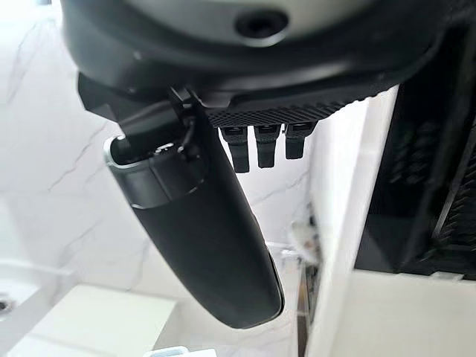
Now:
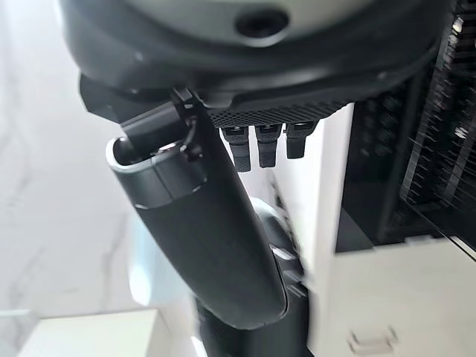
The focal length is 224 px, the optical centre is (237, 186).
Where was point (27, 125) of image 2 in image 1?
hidden
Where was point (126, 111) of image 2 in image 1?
on the gripper
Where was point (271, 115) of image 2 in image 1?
on the gripper
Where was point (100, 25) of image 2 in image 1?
on the gripper
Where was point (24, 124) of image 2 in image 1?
hidden
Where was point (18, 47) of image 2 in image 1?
hidden
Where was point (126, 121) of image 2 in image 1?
on the gripper
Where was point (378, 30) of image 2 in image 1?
on the gripper
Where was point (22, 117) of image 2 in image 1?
hidden
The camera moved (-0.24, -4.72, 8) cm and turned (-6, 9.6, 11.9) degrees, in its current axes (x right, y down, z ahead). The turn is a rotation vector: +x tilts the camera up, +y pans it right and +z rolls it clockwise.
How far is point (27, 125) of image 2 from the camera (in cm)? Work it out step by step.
Match in image 1: hidden, so can't triangulate
Estimated depth ≈ 76.6 cm
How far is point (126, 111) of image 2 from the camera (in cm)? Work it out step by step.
Match in image 1: it moves with the camera, so can't triangulate
Estimated depth ≈ 5.5 cm
